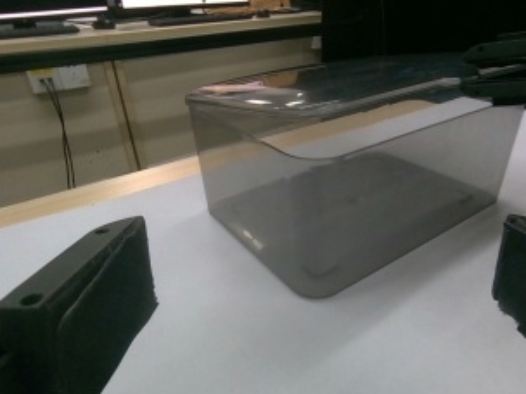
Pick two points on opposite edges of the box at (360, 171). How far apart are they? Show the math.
Actual span ~ 25.2 cm
Edges: (209, 202), (512, 142)
Apparent span = sqrt((512 - 209)**2 + (202 - 142)**2) = 309 px
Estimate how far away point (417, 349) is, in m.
0.206
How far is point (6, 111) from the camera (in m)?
1.154
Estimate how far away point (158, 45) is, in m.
1.020
